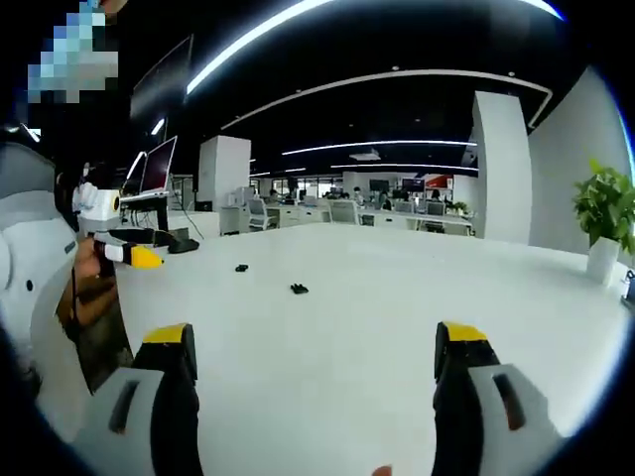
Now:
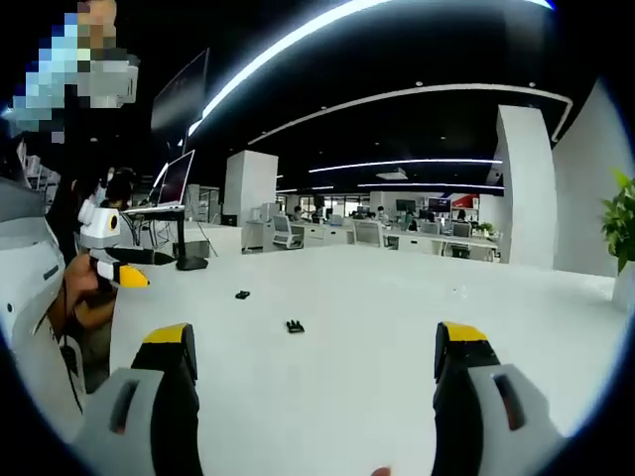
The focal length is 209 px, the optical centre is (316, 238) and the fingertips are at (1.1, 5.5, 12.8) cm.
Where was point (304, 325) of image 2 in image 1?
[307, 287]
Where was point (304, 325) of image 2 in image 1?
[307, 287]
